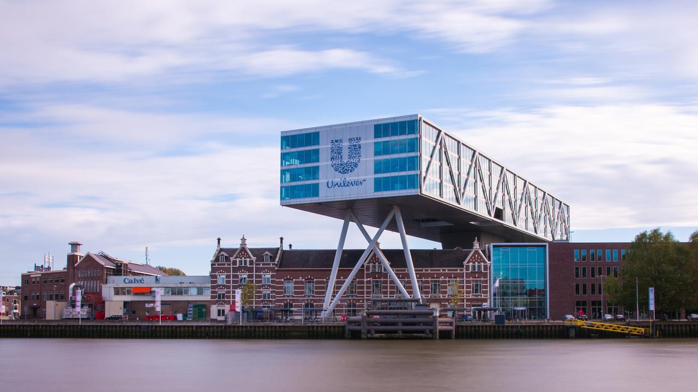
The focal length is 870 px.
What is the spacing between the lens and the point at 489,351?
232 feet

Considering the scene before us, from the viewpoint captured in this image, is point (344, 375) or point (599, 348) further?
point (599, 348)

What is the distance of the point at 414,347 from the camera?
7688cm

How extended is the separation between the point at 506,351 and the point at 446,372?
60.7 feet

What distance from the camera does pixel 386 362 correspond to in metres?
60.3

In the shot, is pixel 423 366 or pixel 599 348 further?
pixel 599 348

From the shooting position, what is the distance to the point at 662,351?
7075 centimetres

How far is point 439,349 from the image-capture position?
73.3m

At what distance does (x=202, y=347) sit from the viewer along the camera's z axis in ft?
261

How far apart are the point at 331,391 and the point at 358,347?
32.4 metres

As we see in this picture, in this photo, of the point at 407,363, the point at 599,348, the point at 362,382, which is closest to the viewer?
the point at 362,382

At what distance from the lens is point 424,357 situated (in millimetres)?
64688

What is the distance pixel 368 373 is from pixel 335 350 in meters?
20.2

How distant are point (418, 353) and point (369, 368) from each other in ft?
44.0

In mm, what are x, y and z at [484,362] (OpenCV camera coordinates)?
(9453, 11622, 60406)

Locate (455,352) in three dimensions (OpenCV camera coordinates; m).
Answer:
(8.59, 12.63, 69.75)

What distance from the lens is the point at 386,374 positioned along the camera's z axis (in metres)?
52.8

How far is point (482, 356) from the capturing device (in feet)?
216

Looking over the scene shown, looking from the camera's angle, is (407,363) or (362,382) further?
(407,363)

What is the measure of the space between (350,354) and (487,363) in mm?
12944

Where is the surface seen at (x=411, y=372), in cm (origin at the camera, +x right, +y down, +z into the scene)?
(389, 1099, 5394)

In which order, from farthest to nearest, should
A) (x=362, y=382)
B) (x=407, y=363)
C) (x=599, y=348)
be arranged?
(x=599, y=348), (x=407, y=363), (x=362, y=382)

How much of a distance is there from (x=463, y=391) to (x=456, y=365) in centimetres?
1248
